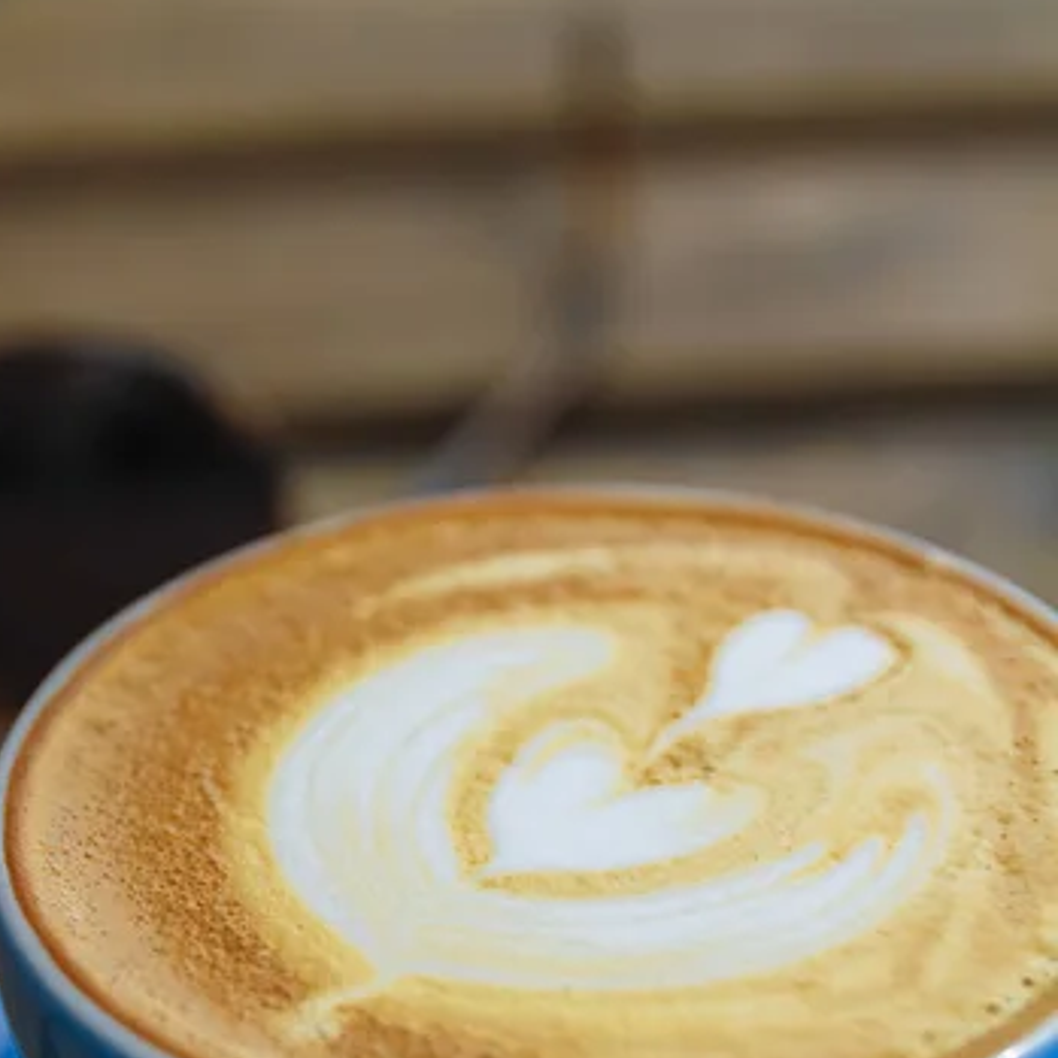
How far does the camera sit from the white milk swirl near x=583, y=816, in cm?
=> approx. 29.3 centimeters
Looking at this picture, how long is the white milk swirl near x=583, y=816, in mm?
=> approx. 56 millimeters
